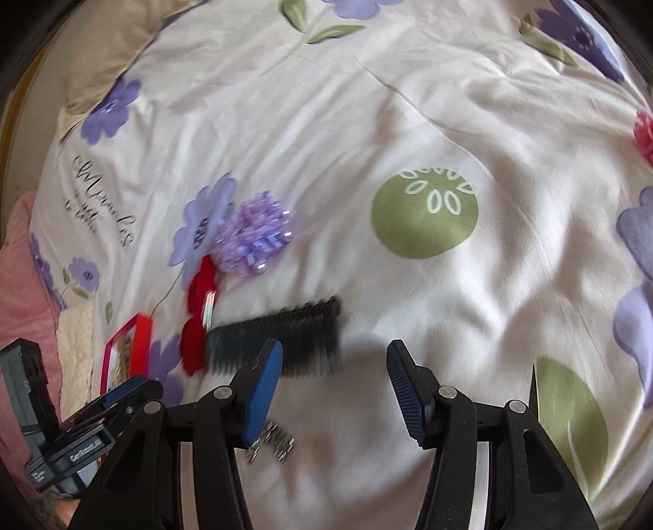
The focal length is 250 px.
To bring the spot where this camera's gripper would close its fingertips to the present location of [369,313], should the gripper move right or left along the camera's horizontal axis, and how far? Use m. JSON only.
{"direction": "right", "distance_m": 0.020}

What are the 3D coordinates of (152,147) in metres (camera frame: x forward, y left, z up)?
(0.314, 0.317, 0.235)

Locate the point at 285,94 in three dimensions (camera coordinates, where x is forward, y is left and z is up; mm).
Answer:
(290, 67, 271)

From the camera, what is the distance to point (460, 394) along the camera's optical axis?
2.84 inches

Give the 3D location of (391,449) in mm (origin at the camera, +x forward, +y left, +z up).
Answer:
(99, -29, -82)

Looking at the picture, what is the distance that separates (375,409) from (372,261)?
8.4 centimetres

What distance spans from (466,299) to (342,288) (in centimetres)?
7.5

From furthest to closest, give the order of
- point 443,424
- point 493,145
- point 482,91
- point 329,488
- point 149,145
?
point 149,145, point 482,91, point 493,145, point 329,488, point 443,424

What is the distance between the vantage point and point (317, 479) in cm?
10.8

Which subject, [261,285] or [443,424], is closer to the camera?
[443,424]

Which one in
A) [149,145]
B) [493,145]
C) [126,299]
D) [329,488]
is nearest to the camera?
[329,488]

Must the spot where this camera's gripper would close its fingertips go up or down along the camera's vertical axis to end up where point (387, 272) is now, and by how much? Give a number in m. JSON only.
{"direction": "up", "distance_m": 0.041}

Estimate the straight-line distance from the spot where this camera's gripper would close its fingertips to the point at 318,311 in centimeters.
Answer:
3.3

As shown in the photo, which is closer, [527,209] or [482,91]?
[527,209]

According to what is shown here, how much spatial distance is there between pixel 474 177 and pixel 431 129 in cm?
7.3

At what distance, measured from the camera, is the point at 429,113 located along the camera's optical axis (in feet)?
0.603

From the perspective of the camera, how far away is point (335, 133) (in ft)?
0.760

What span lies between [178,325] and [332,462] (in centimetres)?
27.0

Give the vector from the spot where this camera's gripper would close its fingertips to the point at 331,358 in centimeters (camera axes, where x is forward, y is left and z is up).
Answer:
(1.1, 0.2, -0.9)

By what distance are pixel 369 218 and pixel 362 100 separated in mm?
186

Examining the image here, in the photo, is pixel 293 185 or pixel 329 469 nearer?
pixel 329 469

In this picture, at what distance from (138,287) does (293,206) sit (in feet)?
1.172

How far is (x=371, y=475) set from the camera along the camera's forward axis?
96 millimetres

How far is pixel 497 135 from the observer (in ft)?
0.445

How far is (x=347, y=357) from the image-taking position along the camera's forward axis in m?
0.136

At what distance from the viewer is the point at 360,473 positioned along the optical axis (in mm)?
99

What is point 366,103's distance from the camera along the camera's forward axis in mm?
229
